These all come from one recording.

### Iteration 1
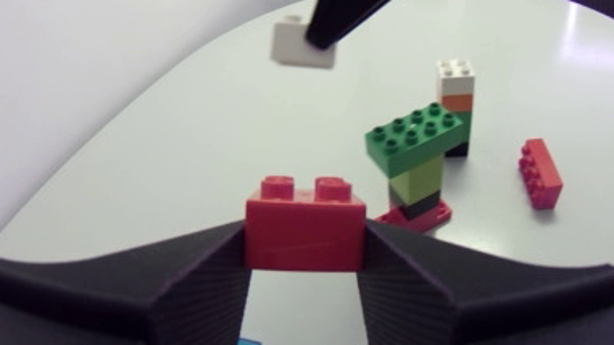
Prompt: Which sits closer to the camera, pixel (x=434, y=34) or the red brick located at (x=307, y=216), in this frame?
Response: the red brick located at (x=307, y=216)

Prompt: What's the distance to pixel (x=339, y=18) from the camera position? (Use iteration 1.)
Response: 0.152 metres

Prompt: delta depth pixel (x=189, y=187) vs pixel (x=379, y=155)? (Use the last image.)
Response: 0.165 metres


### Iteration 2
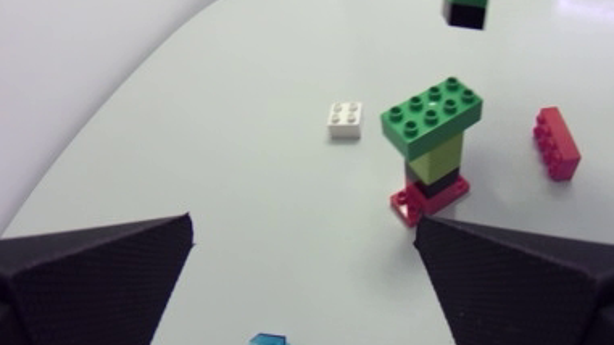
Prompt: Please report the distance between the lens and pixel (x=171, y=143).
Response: 0.421 metres

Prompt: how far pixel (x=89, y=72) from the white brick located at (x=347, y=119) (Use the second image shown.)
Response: 0.448 metres

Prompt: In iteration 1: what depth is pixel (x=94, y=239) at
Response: 0.366 metres


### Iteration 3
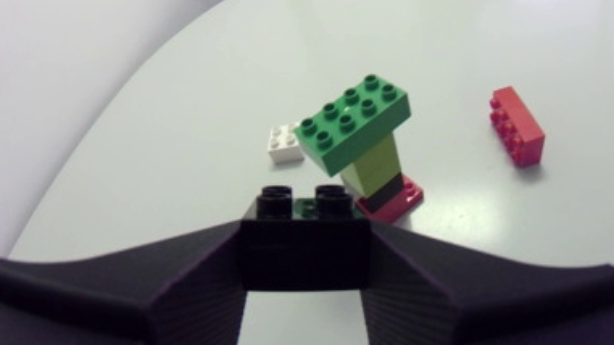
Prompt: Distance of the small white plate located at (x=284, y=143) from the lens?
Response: 0.337 metres

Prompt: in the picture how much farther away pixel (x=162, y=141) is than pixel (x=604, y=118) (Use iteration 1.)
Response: 0.146 metres


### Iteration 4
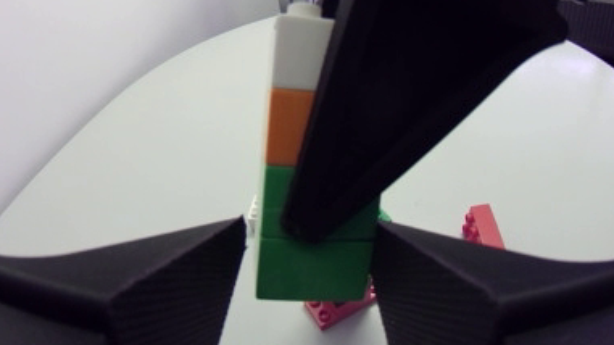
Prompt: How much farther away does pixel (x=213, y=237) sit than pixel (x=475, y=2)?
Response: 0.033 metres

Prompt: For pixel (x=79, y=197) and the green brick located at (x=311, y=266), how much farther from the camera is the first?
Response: 0.330 metres

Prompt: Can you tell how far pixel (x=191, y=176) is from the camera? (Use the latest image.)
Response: 0.432 metres

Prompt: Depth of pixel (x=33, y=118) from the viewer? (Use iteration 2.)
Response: 0.437 metres

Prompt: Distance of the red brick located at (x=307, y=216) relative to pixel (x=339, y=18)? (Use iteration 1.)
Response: 0.098 metres

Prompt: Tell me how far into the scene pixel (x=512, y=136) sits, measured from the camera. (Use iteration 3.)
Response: 0.253 metres

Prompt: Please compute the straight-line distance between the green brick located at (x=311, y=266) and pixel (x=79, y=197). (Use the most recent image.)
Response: 0.451 metres

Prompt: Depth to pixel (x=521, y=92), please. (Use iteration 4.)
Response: 0.460 metres

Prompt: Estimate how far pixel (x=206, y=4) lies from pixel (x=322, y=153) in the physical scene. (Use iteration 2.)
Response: 0.547 metres

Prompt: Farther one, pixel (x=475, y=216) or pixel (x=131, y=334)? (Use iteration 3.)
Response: pixel (x=475, y=216)

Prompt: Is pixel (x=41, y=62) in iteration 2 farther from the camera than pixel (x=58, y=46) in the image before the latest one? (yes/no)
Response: no

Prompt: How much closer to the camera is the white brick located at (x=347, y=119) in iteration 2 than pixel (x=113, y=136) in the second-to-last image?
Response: 0.154 metres

